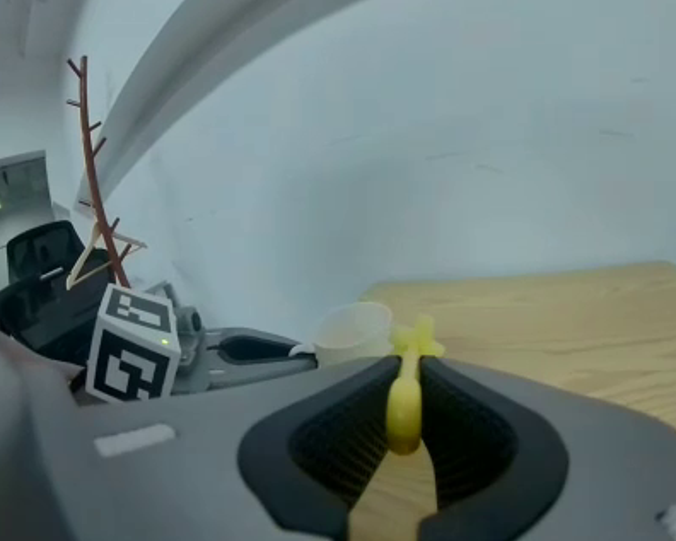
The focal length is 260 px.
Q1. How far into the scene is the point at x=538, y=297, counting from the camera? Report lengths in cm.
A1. 31.5 cm, roughly.

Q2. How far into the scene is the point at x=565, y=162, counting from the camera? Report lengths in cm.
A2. 27.6 cm, roughly.

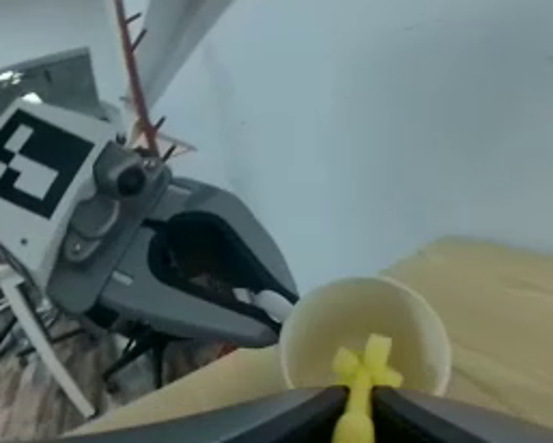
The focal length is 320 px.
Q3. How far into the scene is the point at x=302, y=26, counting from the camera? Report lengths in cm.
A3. 58.7 cm, roughly.

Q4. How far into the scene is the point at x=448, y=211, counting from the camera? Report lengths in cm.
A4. 44.3 cm, roughly.

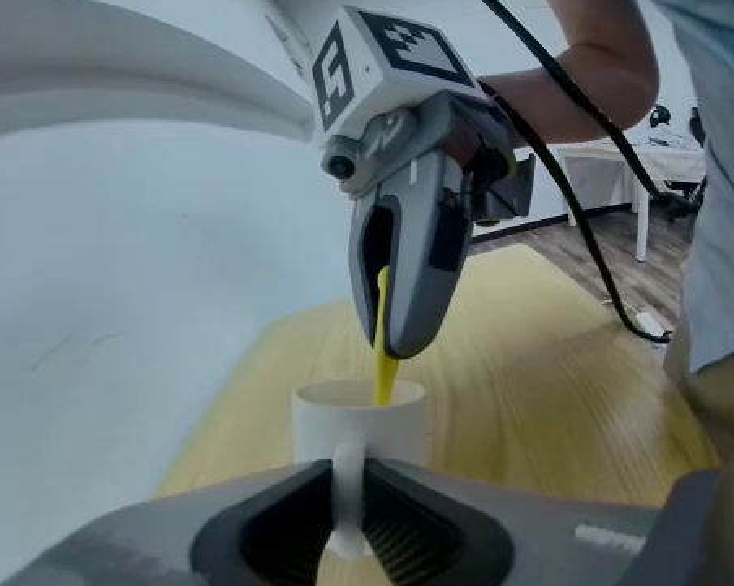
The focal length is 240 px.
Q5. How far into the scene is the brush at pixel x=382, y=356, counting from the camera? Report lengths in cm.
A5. 13.0 cm, roughly.

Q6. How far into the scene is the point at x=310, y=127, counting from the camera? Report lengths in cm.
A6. 140.6 cm, roughly.

